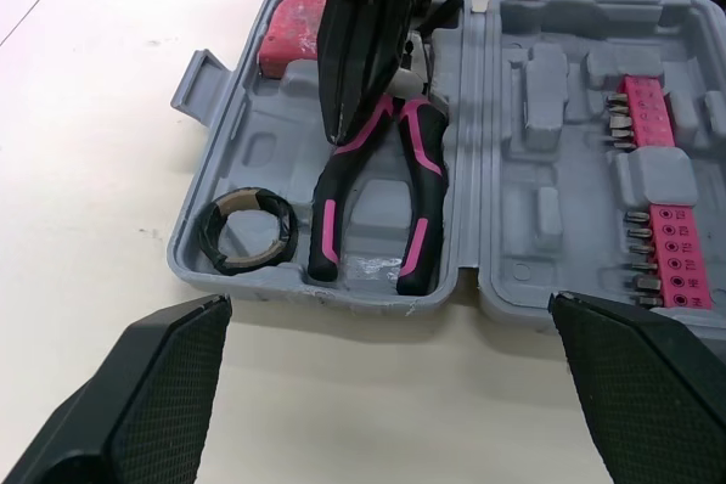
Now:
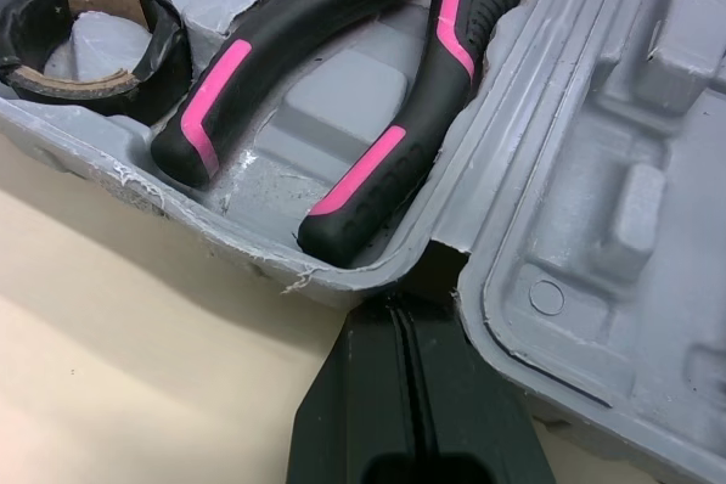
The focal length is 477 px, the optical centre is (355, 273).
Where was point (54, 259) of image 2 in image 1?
[132, 299]
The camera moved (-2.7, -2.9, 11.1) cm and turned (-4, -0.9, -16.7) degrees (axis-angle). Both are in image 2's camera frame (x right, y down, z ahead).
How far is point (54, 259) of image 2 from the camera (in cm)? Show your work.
Match in image 1: (132, 299)
Lens distortion: small
Without the rotation = (132, 299) rotated by (4, 0.9, 16.7) degrees = (147, 202)
Disparity in x = 147 − 54 = 93 px
Pixels from centre = 147 − 355 = -208 px
Depth = (focal length × move right − pixels from centre × move ahead) ÷ disparity = (477 × (-2.7) − (-208) × 11.1) ÷ 93 = (-1287.9 − (-2308.8)) ÷ 93 = 1020.9 ÷ 93 = 11.0 cm
